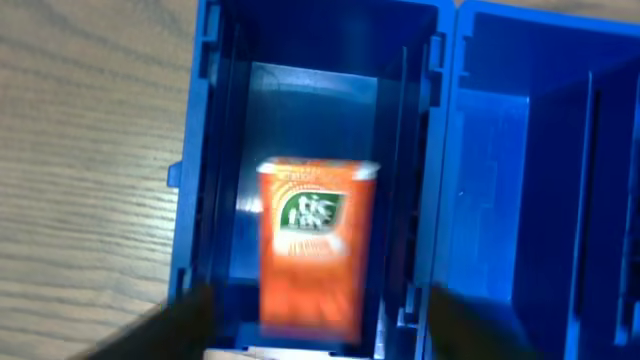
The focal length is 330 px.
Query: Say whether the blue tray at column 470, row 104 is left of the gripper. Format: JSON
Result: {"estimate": false}
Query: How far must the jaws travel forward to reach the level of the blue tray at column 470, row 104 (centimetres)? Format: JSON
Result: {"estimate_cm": 14.0}
